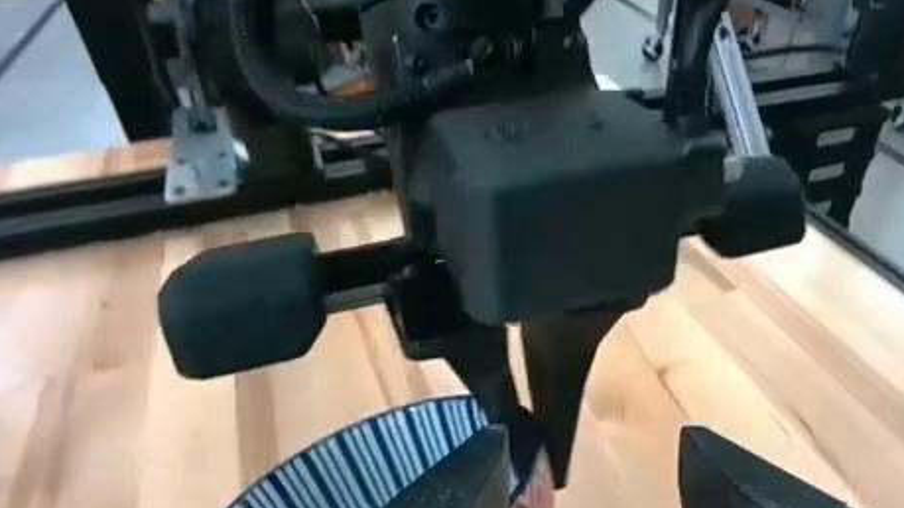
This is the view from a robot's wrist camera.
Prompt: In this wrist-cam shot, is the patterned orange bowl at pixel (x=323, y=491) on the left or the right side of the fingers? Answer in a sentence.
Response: With respect to the fingers, the patterned orange bowl at pixel (x=323, y=491) is located on the left.

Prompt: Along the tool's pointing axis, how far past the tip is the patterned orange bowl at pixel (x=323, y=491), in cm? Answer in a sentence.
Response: The approach depth from the fingertips to the patterned orange bowl at pixel (x=323, y=491) is about 9.9 cm.

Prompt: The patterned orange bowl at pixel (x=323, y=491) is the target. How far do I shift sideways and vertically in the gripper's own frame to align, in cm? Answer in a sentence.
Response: The alignment correction needed for the patterned orange bowl at pixel (x=323, y=491) in gripper coordinates is 8.7 cm left and 7.3 cm down.

